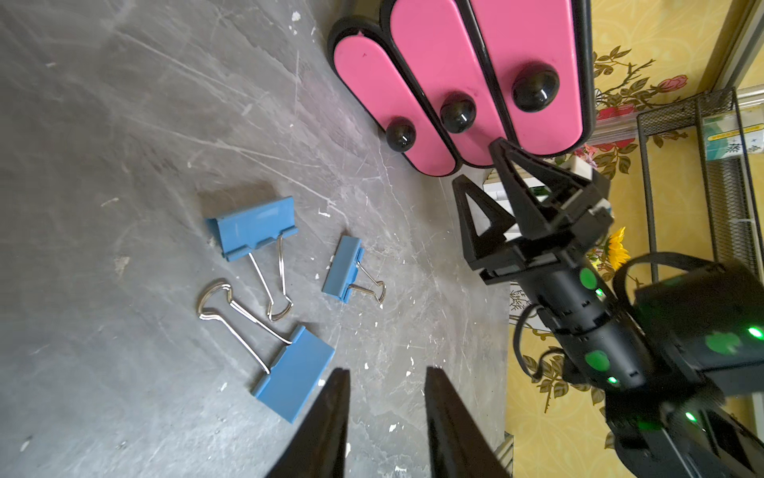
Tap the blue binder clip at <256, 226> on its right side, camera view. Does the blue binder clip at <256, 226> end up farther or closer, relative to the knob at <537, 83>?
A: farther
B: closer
A
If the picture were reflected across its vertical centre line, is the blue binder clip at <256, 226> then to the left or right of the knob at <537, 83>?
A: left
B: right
B
